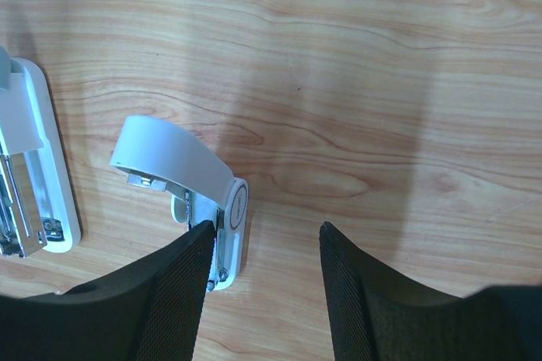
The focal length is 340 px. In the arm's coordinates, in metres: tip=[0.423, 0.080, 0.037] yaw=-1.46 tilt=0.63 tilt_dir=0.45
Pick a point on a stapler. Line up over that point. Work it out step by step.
Stapler: pixel (4, 119)
Spot straight below the gripper: (274, 216)
Error right in the picture ≈ -0.120 m
Error up in the picture ≈ 0.047 m
Picture right, in the arm's axes = (cos(yaw), sin(yaw)) = (cos(-1.46), sin(-1.46)) = (0.111, -0.994)
Picture up, in the arm's axes = (-sin(yaw), cos(yaw)) = (0.994, 0.111)
Move = error right * picture right + error up * picture up = -0.120 * (0.111, -0.994) + 0.047 * (0.994, 0.111) = (0.033, 0.124) m
Target = tip + move = (0.423, 0.080) + (0.033, 0.124) = (0.456, 0.204) m
Distance to move = sqrt(0.033^2 + 0.124^2) = 0.128 m
Already lined up (within 0.02 m)? 0.128 >= 0.02, so no
